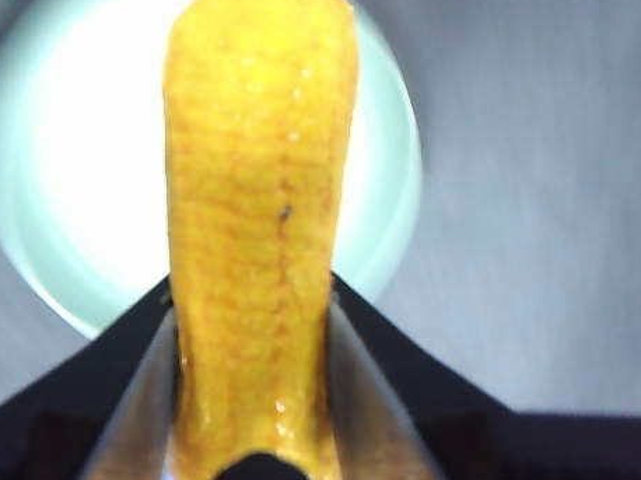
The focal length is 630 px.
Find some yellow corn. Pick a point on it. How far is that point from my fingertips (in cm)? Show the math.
Where the fingertips would meet: pixel (251, 290), depth ≈ 13.4 cm
Yellow corn: pixel (261, 62), depth ≈ 9.9 cm
Forward = object depth - fingertip depth = 9.9 - 13.4 = -3.5 cm
Right of the fingertips ≈ 0.2 cm
Down from the fingertips ≈ -4.3 cm
Total distance = √(forward² + right² + down²) = √((-3.5)² + 0.2² + (-4.3)²) = 5.5 cm
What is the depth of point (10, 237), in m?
0.285
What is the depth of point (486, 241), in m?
0.336
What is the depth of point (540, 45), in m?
0.324
